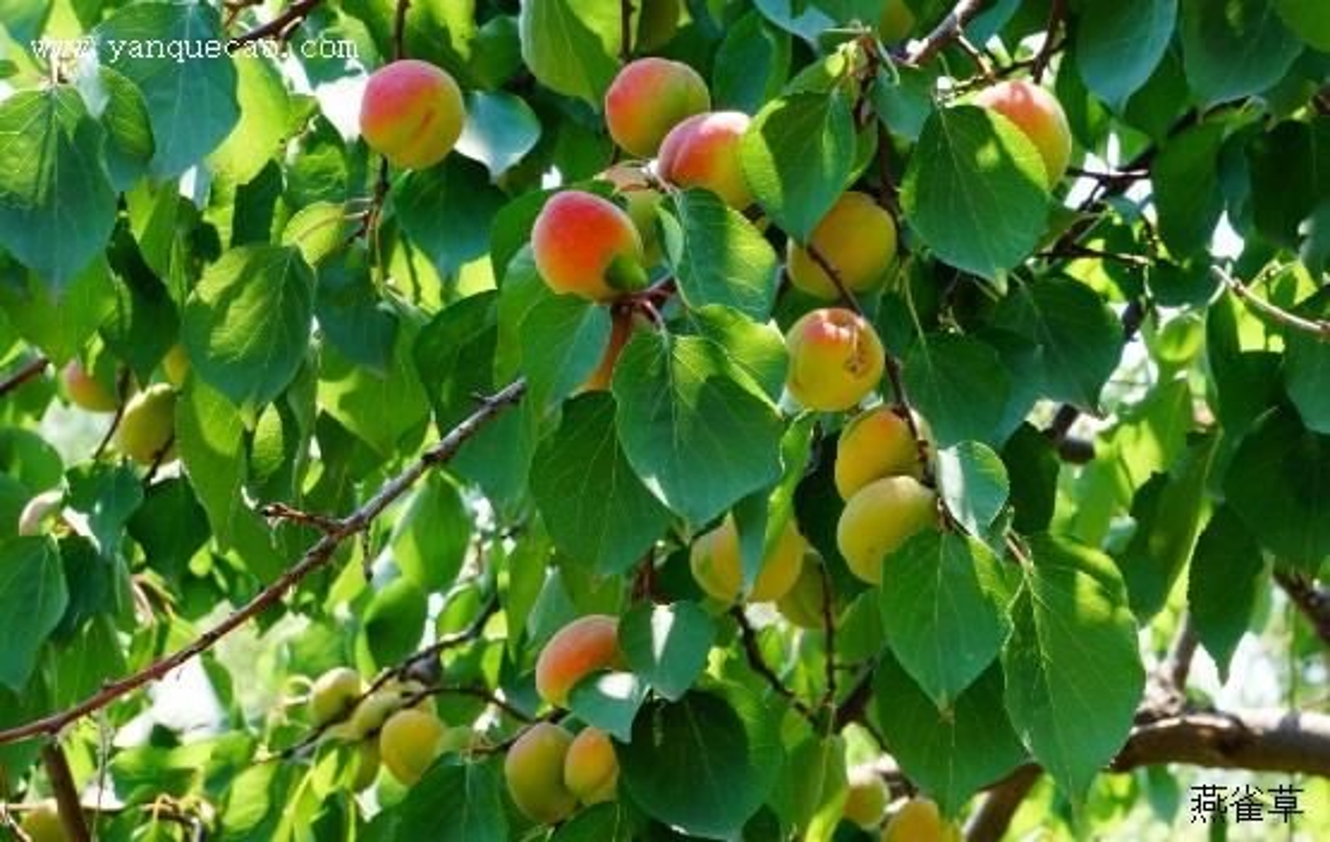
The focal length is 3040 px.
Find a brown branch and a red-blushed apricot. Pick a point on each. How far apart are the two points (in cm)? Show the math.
Brown branch: at (761, 663), depth: about 130.0 cm
Red-blushed apricot: at (845, 247), depth: about 113.7 cm
Offset across the image: about 17.1 cm
Depth offset = 130.0 - 113.7 = 16.3 cm
Distance = sqrt(offset across the image^2 + depth offset^2) = sqrt(17.1^2 + 16.3^2) = 23.6 cm
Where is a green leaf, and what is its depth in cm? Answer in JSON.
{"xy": [1060, 656], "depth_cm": 103.8}
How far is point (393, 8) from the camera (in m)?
1.363
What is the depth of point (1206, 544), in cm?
133.0
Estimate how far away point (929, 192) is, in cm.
108.4
